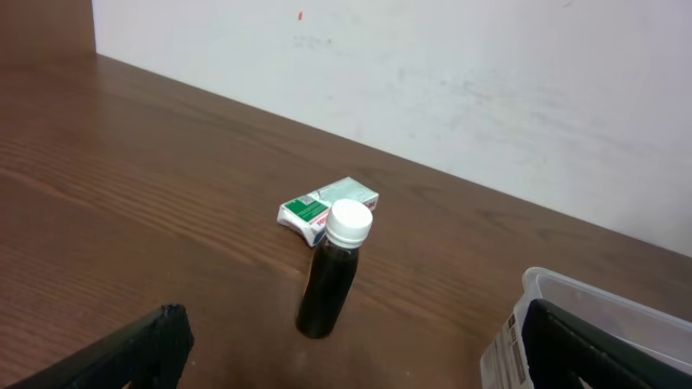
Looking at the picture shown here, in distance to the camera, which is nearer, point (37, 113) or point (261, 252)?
point (261, 252)

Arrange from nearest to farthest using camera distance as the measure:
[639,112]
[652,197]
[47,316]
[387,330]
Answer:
1. [47,316]
2. [387,330]
3. [639,112]
4. [652,197]

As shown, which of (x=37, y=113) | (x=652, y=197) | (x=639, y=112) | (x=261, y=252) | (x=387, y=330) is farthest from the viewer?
(x=652, y=197)

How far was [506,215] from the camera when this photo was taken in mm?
548

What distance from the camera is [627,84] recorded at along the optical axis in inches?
19.70

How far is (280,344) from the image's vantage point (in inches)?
10.42

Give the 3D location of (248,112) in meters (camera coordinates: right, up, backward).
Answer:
(-0.173, 0.142, -0.601)

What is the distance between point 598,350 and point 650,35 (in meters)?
0.593

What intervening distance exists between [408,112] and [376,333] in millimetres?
387

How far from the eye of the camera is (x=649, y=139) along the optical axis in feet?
1.742

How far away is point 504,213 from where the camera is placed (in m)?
0.553

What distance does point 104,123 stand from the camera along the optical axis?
449 millimetres

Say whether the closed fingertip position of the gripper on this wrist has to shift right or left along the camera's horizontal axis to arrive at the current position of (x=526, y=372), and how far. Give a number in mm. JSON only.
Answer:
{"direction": "right", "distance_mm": 43}

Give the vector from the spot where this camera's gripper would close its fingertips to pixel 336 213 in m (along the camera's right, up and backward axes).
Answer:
(-0.007, 0.022, -0.135)

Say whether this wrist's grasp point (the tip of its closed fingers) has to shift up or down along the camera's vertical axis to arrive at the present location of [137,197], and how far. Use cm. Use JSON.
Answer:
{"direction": "up", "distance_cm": 3.2}

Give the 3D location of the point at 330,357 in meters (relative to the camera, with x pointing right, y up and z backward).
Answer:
(-0.014, -0.124, -0.268)

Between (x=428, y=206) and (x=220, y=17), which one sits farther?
(x=220, y=17)

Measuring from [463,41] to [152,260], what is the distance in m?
0.489

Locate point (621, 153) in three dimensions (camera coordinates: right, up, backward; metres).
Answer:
(0.429, 0.066, -0.548)

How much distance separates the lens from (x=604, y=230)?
0.607 meters

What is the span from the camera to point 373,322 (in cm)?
30.7

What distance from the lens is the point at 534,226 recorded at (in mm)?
547

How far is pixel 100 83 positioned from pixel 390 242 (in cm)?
51.0

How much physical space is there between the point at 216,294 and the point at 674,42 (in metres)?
0.641

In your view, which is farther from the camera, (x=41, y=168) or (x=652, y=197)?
(x=652, y=197)

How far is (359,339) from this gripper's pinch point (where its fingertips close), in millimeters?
211
